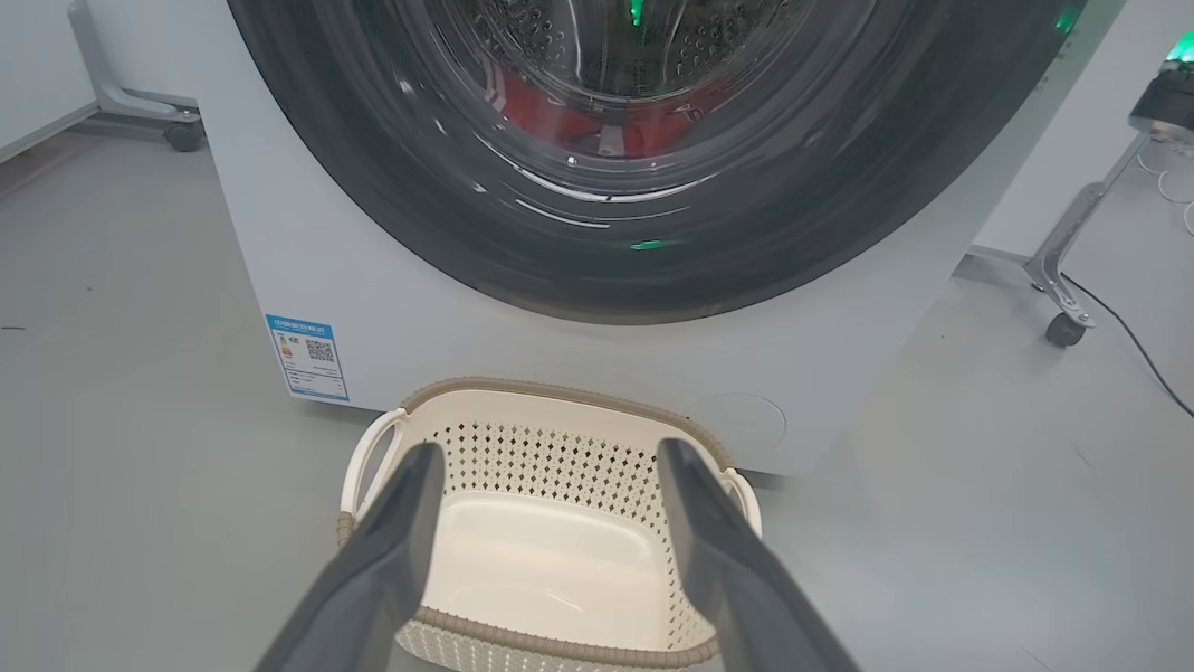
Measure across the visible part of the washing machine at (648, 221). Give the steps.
Actual size ≈ 56.2 cm
Edges: (233, 221), (983, 221)
Size in the image = 983 − 233 = 750 px
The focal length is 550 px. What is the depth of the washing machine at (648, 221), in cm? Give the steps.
Distance = focal length × actual size ÷ size in the image = 550 × 56.2 ÷ 750 = 41.2 cm
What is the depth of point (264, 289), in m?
0.483
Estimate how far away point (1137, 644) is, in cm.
52.5
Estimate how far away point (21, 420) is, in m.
0.547
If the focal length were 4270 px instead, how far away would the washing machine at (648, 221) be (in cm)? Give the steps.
Distance = focal length × actual size ÷ size in the image = 4270 × 56.2 ÷ 750 = 320.0 cm
